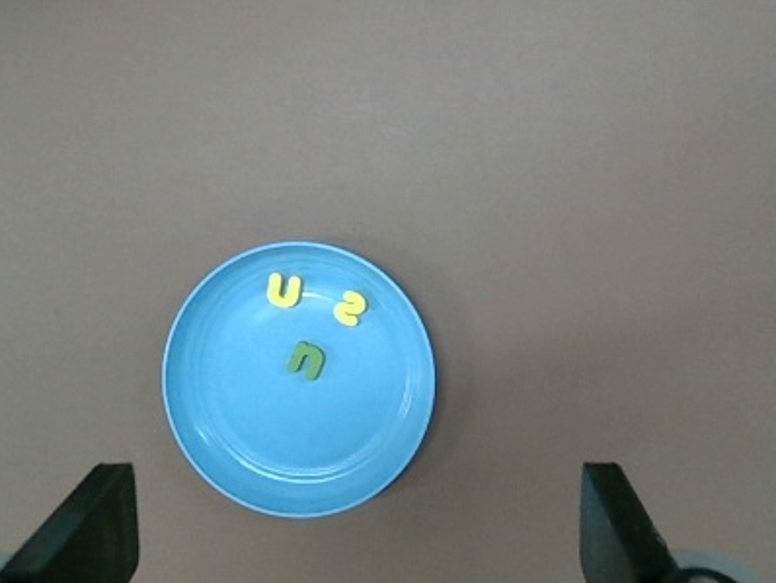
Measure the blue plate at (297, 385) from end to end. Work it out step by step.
Physical span ≈ 19.7 cm
Opposite edges: (298, 242), (298, 515)
Span in the image = 515 - 242 = 273 px
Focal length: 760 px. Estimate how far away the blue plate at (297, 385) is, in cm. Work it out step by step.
Depth = focal length * physical span / span in the image = 760 * 19.7 / 273 = 54.8 cm
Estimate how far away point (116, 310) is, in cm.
57.6
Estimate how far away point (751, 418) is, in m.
0.55
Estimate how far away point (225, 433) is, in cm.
56.1
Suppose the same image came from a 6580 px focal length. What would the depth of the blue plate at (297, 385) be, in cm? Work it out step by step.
Depth = focal length * physical span / span in the image = 6580 * 19.7 / 273 = 474.8 cm
